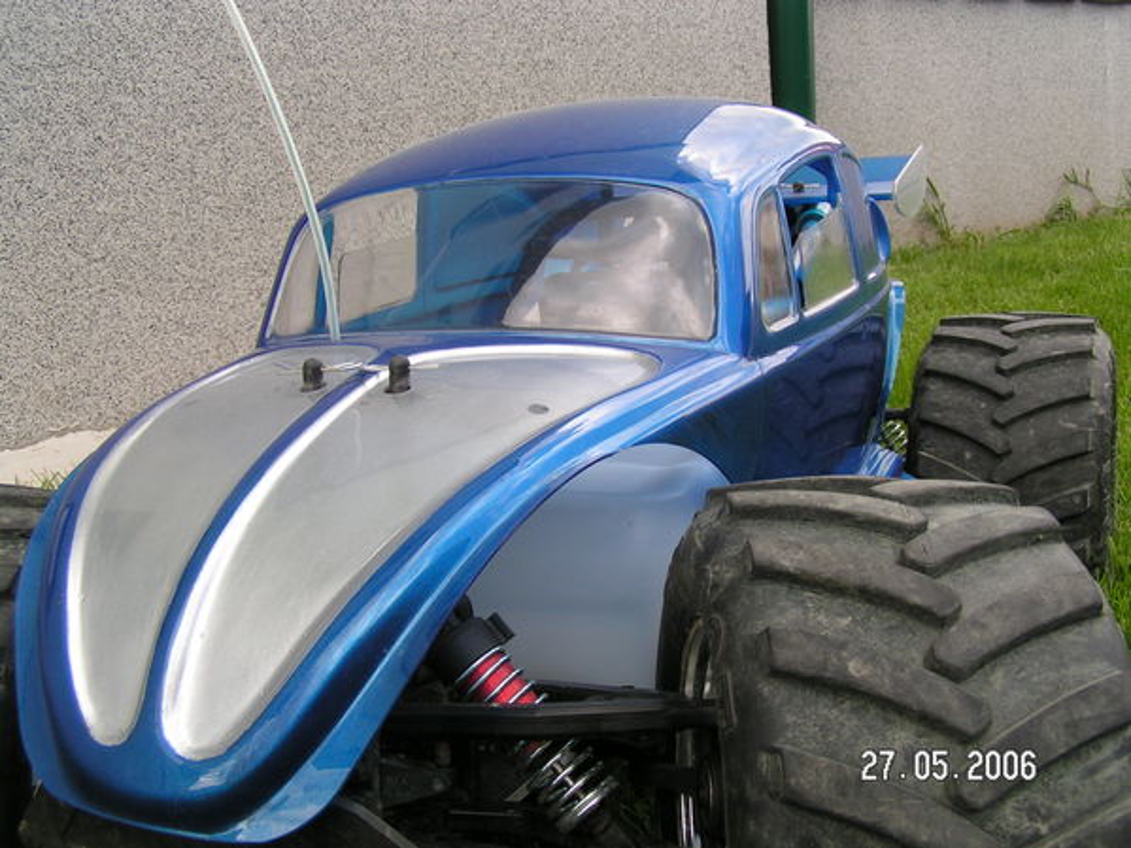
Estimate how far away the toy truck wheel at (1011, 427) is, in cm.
81.9
